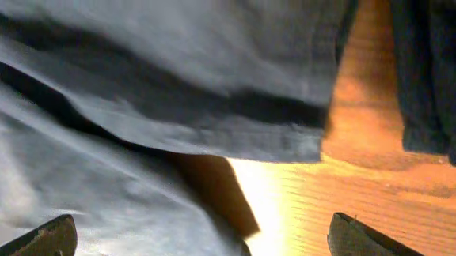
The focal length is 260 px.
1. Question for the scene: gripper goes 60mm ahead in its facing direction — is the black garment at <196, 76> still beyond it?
Yep
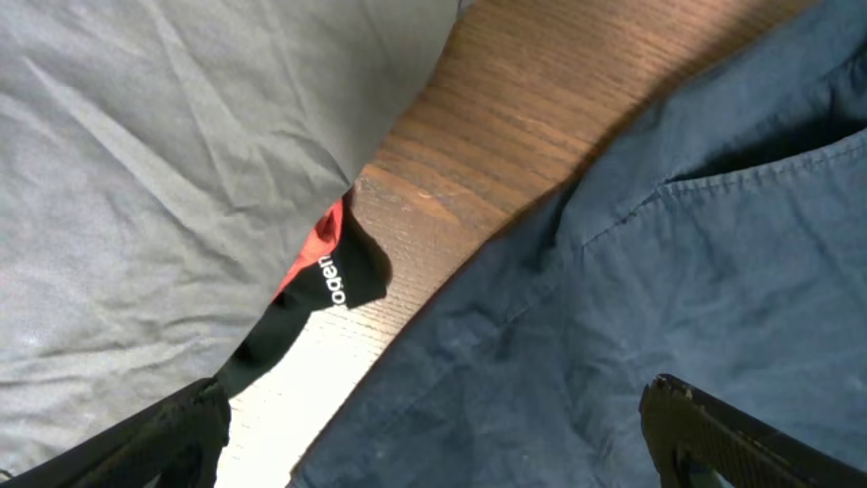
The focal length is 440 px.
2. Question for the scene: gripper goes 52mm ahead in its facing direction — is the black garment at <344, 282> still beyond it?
Yep
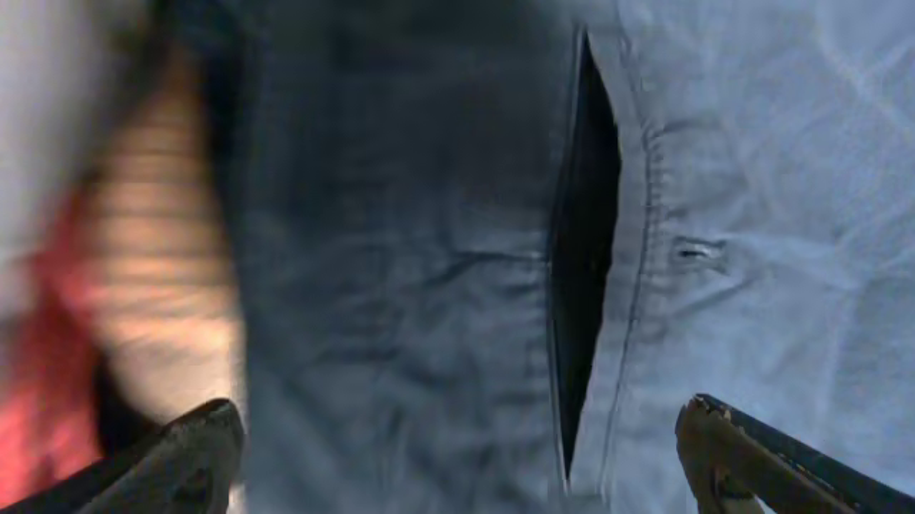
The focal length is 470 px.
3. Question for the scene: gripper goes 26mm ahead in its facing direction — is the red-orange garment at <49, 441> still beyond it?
Nope
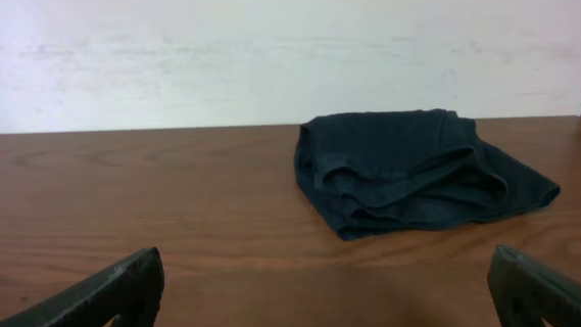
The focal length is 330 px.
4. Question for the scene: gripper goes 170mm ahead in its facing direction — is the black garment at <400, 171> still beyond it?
Yep
